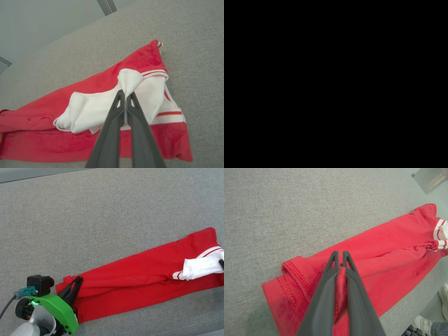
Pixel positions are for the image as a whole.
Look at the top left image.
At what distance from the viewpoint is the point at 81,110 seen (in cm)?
13.1

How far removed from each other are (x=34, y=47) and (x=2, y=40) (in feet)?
0.720

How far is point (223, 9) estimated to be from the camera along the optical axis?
0.607ft

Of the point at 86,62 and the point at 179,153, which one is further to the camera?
the point at 86,62

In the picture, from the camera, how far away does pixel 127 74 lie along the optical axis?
9.0cm

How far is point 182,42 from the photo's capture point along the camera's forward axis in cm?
18.7

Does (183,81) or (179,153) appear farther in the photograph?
(183,81)

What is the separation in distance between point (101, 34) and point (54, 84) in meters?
0.176

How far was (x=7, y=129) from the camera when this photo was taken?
0.247 metres

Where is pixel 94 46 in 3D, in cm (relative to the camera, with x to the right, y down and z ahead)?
(-4.4, -9.4, 29.0)

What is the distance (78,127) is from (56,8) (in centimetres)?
74.0

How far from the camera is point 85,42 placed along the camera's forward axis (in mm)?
322

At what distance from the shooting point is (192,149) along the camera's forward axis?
0.121 meters

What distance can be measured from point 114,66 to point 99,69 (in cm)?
4.7

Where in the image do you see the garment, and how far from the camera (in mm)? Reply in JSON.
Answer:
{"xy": [84, 139], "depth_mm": 183}

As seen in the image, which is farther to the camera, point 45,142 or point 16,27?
point 16,27

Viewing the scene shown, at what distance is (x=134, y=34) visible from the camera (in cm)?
25.1

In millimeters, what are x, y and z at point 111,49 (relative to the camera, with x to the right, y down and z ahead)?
(-1, -76, 255)
